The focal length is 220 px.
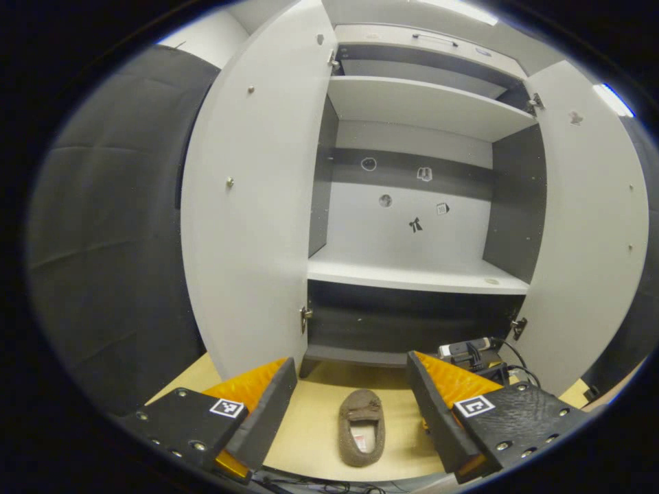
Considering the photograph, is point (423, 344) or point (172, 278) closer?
point (423, 344)

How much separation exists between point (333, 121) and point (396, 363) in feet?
2.218

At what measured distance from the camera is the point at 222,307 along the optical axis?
157 millimetres

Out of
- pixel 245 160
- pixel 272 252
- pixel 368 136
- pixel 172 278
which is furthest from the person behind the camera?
pixel 172 278

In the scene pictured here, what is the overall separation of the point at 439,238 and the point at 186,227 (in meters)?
0.609

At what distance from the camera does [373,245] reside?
0.609m

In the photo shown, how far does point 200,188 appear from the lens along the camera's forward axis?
0.121m

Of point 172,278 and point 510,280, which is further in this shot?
point 172,278

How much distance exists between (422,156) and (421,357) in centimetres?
59.4

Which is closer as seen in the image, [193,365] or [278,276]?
[278,276]

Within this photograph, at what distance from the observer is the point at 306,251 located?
1.222 feet

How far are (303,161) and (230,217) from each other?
182mm

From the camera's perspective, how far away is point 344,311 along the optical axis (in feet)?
1.990

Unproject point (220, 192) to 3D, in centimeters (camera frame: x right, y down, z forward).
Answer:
(-8.0, -4.5, 14.1)

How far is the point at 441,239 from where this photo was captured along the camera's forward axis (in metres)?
0.572

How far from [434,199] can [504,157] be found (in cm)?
27.9

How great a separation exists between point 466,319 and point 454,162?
53.4 centimetres

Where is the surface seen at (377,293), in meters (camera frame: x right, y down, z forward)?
(0.130, 0.145, 0.579)

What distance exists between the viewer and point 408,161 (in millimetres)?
545

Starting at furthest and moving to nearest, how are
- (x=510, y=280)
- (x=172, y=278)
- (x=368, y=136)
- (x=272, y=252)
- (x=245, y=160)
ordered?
(x=172, y=278) > (x=368, y=136) > (x=510, y=280) > (x=272, y=252) > (x=245, y=160)

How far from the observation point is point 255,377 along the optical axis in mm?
107

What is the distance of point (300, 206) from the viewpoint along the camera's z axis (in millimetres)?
315

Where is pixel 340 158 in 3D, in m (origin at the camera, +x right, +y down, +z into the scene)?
(0.028, -0.283, 0.573)
